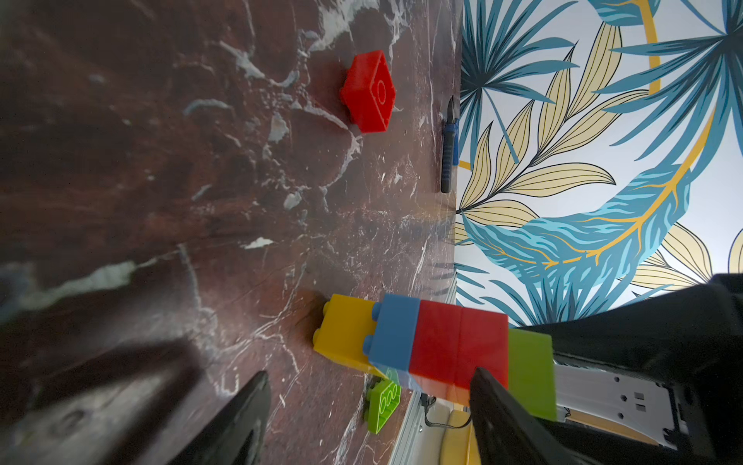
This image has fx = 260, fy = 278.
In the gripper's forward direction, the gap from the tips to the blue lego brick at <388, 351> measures 20 millimetres.
